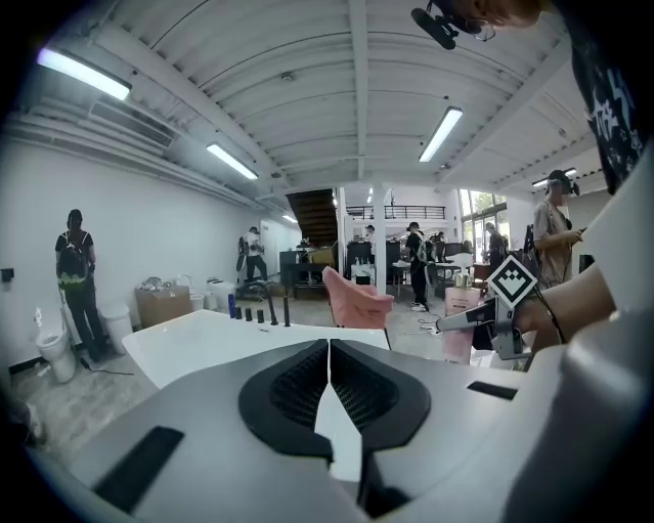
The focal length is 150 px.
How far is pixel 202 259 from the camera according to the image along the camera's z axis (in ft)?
9.392

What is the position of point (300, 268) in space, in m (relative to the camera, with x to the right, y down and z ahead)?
(-0.579, 0.156, 3.331)

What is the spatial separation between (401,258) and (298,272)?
7.874 ft

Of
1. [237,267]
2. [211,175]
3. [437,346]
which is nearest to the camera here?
[437,346]

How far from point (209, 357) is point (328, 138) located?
3.016m

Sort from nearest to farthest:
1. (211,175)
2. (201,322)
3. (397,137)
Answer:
(201,322), (397,137), (211,175)

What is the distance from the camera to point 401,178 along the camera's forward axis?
3.073 m

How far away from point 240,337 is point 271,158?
3.079 m

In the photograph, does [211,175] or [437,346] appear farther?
[211,175]

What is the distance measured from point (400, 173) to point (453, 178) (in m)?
1.353

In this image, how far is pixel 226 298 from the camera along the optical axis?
9.175 ft

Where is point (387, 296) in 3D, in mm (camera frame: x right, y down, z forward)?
(603, 348, 1467)

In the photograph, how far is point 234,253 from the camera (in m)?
3.903

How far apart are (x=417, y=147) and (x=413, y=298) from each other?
3021 millimetres

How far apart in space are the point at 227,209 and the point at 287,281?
2.531 meters

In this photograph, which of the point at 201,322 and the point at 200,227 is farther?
the point at 200,227

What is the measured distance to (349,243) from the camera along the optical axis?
3594 millimetres

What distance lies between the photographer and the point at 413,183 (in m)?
3.080

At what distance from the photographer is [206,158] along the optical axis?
2.120m

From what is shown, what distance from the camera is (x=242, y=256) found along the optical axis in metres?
3.814

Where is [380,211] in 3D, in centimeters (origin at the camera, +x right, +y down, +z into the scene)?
(116.6, -110.4, 321.1)

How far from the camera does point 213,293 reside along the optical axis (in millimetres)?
2475

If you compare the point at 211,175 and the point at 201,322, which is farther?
the point at 211,175
